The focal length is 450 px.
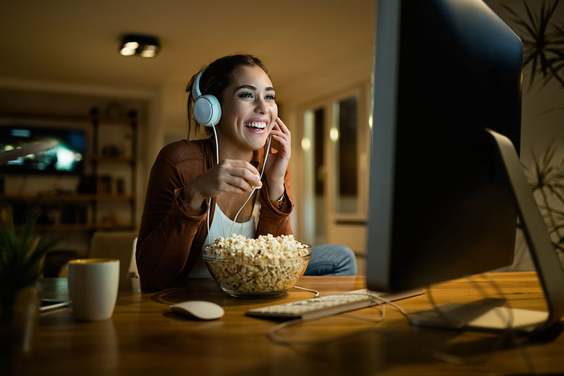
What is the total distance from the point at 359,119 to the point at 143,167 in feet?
11.3

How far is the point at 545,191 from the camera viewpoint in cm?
287

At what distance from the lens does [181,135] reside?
10.5 m

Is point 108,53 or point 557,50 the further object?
point 108,53

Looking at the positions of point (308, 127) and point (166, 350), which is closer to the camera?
point (166, 350)

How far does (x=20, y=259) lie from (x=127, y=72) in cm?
539

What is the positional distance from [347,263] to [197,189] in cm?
71

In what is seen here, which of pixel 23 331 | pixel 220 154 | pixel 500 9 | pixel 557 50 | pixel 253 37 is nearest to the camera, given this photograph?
pixel 23 331

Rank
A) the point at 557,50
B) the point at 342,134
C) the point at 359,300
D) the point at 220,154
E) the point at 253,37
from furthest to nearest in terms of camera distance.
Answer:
the point at 342,134 > the point at 253,37 > the point at 557,50 > the point at 220,154 > the point at 359,300

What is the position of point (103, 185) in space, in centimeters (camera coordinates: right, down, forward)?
(-248, -4, 620)

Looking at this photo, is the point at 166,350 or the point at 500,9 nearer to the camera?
the point at 166,350

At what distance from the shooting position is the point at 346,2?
11.5ft

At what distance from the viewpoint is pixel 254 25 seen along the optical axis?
3953mm

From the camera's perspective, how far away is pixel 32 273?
0.55 meters

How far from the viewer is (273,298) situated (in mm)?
844

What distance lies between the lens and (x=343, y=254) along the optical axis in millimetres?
1509

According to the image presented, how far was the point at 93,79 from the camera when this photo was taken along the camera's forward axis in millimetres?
5797

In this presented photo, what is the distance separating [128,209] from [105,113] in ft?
4.66

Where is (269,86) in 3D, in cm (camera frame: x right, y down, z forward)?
(-4, -30, 135)

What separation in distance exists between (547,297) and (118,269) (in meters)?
0.62

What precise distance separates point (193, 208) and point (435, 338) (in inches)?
22.7

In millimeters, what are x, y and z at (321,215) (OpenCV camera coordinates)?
(509, 360, 5836)

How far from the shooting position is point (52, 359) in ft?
1.61
